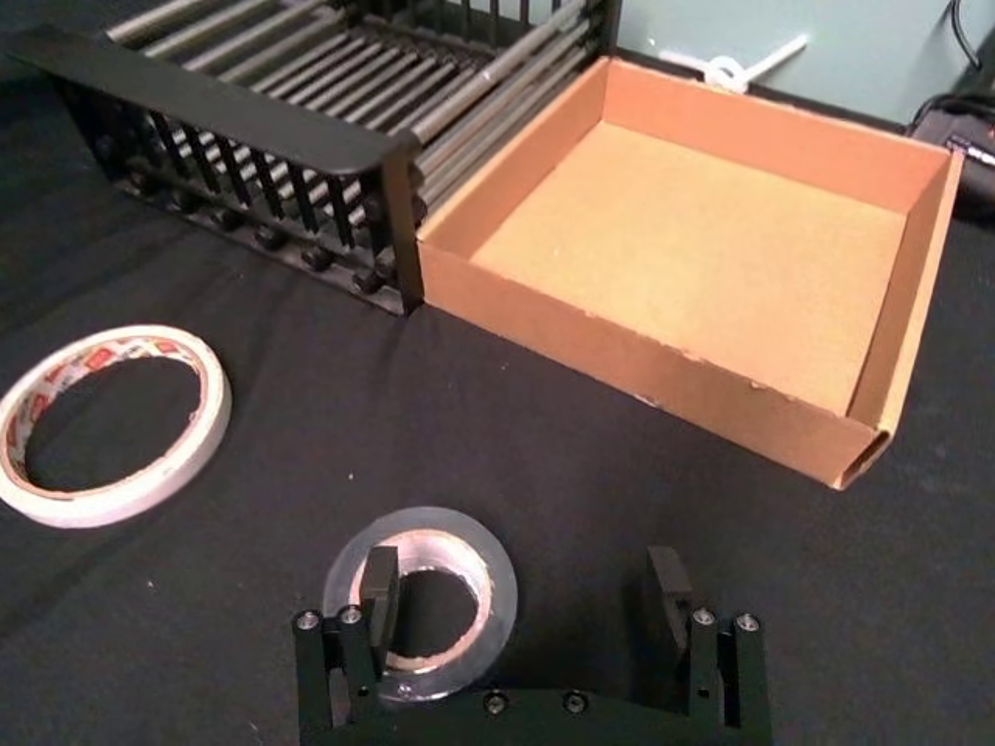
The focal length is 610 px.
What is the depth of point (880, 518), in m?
0.226
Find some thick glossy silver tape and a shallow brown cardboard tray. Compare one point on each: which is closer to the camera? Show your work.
Thick glossy silver tape: at (440, 540), depth ≈ 21.3 cm
Shallow brown cardboard tray: at (709, 249), depth ≈ 31.8 cm
Compare the depths: 21.3 < 31.8
Closer: thick glossy silver tape
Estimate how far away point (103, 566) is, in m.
0.218
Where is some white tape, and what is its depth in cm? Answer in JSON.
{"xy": [109, 504], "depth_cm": 22.5}
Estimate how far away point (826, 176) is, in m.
0.346
